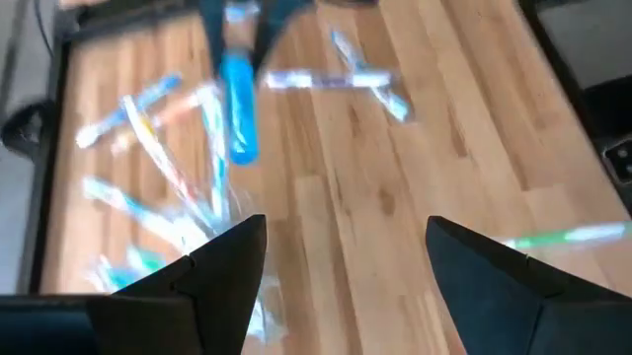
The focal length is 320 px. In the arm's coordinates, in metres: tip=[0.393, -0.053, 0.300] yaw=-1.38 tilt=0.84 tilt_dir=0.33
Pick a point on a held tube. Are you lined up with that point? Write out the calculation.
Held tube: at (239, 108)
Spot straight below the gripper: (368, 311)
Gap right in the image ≈ -0.072 m
Gap up in the image ≈ 0.108 m
Image right, in the arm's axes = (cos(yaw), sin(yaw)) = (cos(-1.38), sin(-1.38)) = (0.190, -0.982)
Image up, in the arm's axes = (-sin(yaw), cos(yaw)) = (0.982, 0.190)
Move = gap right * image right + gap up * image up = -0.072 * (0.190, -0.982) + 0.108 * (0.982, 0.190) = (0.092, 0.091) m
Goal = tip + move = (0.393, -0.053) + (0.092, 0.091) = (0.485, 0.038) m
Distance to move = sqrt(0.092^2 + 0.091^2) = 0.129 m
Lined up (within 0.02 m)? 0.129 >= 0.02, so no
